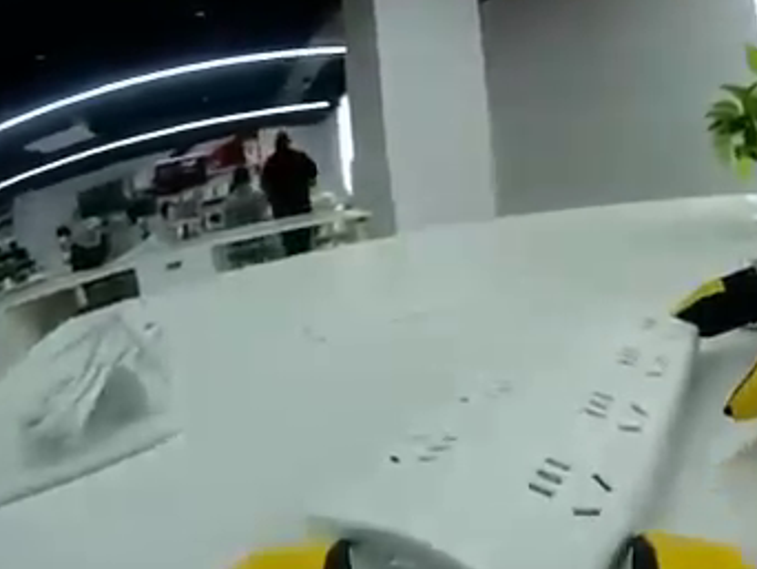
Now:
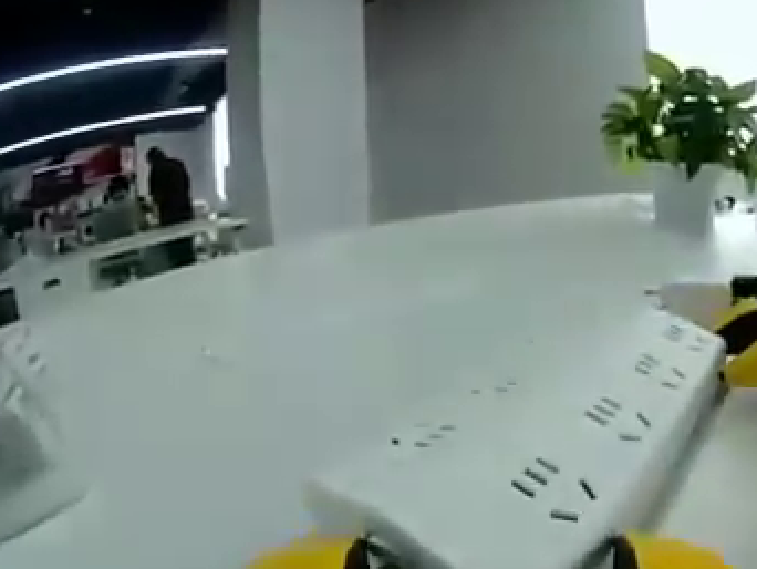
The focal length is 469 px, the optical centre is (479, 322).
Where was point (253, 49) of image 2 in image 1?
[370, 48]
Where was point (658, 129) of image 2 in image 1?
out of view
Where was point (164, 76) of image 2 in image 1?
[285, 73]
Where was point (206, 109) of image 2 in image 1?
[330, 105]
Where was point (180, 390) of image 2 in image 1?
[277, 360]
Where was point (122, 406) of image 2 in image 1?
[224, 371]
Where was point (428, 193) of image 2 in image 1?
[550, 190]
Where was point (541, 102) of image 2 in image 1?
[658, 100]
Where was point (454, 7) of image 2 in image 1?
[567, 5]
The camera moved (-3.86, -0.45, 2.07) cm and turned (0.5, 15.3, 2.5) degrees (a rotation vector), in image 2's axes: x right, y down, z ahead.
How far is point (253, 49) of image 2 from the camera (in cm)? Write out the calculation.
Match in image 1: (370, 48)
Lens distortion: too large to triangulate
Depth by eye ≈ 215.0 cm
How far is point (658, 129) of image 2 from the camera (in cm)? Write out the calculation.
Match in image 1: out of view, so can't triangulate
Depth by eye ≈ 84.8 cm
